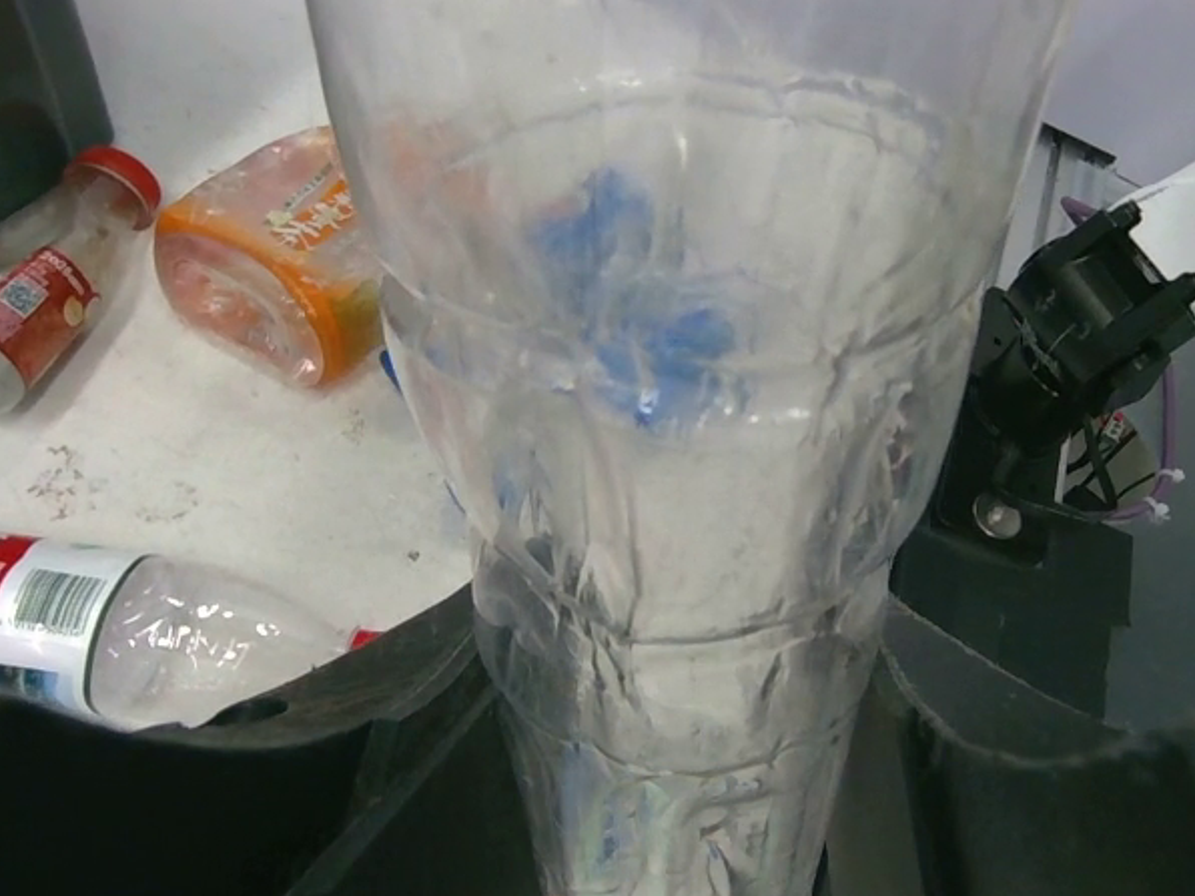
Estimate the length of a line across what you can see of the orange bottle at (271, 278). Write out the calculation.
Real size: about 12.0 cm
Opposite edges: (231, 167), (310, 386)
Apparent size = sqrt((310 - 231)^2 + (386 - 167)^2) = 233 px
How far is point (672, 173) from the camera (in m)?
0.066
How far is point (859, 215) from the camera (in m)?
0.070
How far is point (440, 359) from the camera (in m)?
0.076
